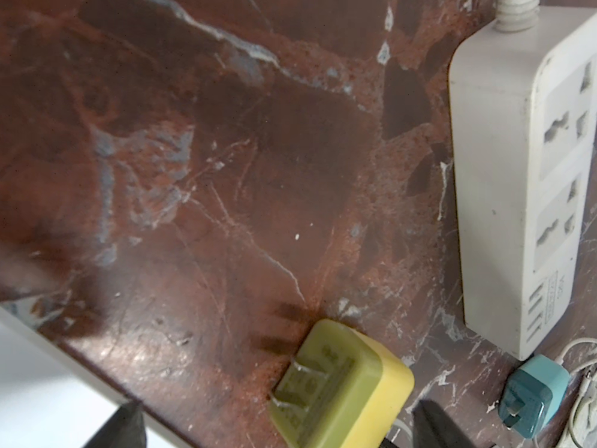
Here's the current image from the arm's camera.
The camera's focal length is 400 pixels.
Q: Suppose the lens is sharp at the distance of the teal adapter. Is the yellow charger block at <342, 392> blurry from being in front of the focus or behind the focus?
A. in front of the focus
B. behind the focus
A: A. in front of the focus
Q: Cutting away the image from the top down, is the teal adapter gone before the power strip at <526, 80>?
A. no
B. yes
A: A. no
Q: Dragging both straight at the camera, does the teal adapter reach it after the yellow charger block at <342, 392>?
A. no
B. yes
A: B. yes
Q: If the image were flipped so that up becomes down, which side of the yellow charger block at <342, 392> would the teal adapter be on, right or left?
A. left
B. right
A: B. right
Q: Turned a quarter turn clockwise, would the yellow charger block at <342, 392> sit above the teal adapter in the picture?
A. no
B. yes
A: B. yes
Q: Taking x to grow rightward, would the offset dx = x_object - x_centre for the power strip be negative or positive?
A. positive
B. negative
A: A. positive
